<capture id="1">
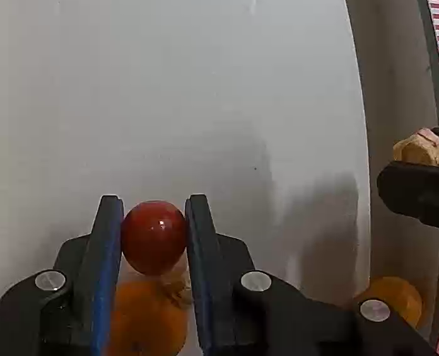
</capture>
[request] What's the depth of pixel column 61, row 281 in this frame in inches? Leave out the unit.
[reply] 3.1
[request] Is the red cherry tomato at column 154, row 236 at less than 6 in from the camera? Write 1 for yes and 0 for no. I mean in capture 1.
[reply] 1
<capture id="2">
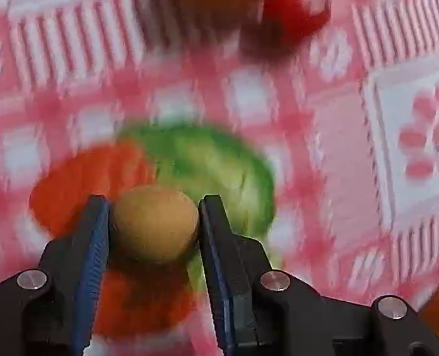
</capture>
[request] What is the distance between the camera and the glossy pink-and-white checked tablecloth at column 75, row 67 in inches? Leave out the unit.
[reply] 4.7
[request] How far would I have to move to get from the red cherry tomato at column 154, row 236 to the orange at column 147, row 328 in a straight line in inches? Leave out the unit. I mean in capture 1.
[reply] 1.7
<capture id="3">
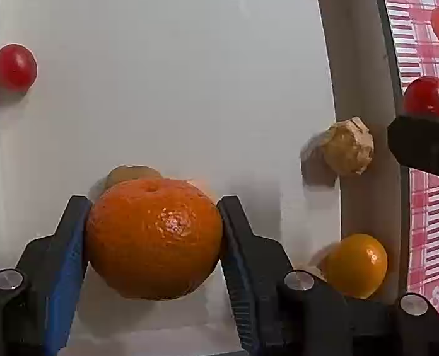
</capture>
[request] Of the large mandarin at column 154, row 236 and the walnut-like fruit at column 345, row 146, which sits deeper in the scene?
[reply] walnut-like fruit
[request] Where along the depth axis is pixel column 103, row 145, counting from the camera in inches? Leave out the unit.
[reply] 7.4
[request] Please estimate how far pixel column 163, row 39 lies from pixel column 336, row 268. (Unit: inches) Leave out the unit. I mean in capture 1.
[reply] 5.2
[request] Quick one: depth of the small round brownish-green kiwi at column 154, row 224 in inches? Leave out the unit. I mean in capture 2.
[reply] 4.4
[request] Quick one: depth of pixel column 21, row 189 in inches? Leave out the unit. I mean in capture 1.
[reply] 5.8
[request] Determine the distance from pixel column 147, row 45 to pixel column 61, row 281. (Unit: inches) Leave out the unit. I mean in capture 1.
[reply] 4.2
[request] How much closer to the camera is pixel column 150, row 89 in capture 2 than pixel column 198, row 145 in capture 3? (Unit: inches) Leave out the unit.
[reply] 2.8
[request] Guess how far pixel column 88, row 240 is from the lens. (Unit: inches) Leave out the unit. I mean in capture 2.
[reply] 3.8
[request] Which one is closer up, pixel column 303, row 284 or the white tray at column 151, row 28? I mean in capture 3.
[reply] pixel column 303, row 284
